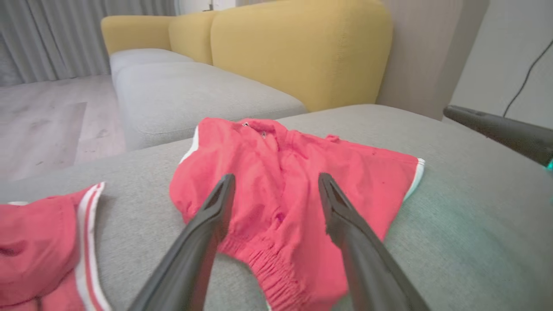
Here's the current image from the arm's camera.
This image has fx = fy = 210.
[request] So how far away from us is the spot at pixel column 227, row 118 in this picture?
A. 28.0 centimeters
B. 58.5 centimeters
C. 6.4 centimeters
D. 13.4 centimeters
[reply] B
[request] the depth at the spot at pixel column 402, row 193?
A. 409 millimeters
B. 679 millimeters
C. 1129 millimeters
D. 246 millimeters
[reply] D
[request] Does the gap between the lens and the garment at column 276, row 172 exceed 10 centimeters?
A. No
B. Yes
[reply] B
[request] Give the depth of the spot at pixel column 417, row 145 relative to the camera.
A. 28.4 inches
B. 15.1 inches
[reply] B
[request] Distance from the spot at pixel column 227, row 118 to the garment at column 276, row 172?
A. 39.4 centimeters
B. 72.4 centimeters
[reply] A
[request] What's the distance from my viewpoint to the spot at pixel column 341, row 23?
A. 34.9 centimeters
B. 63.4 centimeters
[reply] B
